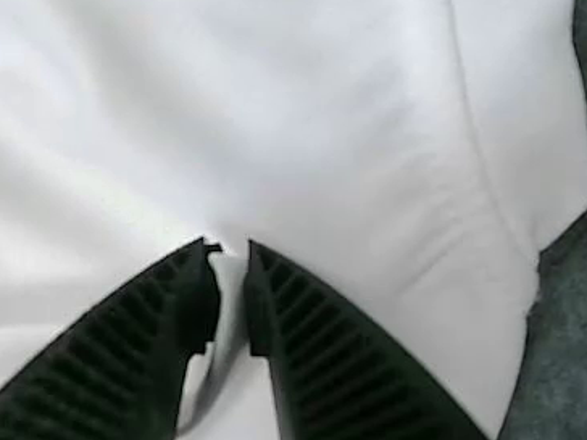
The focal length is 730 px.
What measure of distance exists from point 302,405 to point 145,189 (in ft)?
0.224

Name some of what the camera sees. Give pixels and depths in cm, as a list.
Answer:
- hemmed sleeve (499, 99): 15.0 cm

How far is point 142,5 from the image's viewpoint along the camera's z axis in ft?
0.493

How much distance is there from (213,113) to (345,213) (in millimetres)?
34

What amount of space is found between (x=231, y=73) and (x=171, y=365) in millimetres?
65

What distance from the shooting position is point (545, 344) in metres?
0.186

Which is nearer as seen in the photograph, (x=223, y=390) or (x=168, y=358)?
(x=168, y=358)

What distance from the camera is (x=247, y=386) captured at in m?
0.155

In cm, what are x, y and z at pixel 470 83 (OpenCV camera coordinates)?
(3.6, -2.8, 15.0)

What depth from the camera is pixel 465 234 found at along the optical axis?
154 mm

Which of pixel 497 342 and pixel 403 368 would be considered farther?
pixel 497 342

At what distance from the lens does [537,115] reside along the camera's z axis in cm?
15.2

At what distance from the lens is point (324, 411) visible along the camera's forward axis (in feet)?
0.316

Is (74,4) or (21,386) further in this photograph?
(74,4)

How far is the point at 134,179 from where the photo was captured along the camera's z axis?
151 millimetres

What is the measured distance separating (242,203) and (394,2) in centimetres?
5.2

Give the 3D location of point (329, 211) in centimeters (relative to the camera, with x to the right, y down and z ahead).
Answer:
(0.7, -0.2, 15.1)

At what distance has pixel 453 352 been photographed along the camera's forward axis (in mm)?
158
